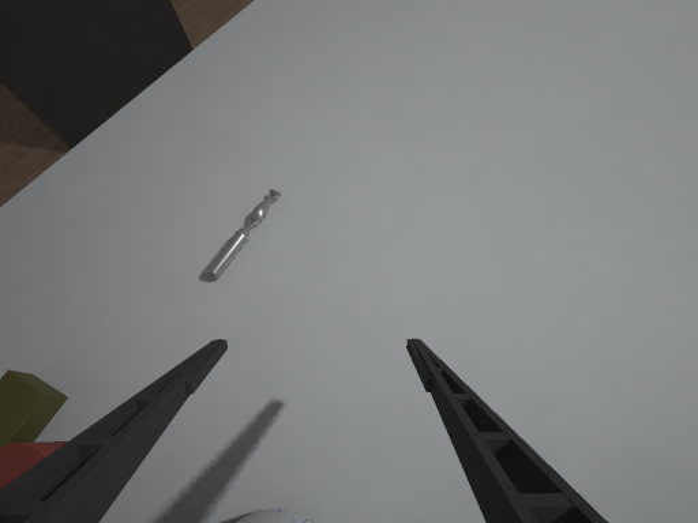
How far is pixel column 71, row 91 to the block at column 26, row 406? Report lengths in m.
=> Somewhere around 1.337 m.
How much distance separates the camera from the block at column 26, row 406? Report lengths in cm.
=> 19.9 cm, roughly.
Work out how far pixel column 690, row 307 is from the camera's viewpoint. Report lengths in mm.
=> Maybe 226 mm.
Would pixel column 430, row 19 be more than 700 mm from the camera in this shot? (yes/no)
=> No
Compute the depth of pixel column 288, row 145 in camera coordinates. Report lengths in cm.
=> Approximately 31.4 cm.
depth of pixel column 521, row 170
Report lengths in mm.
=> I'd estimate 286 mm.
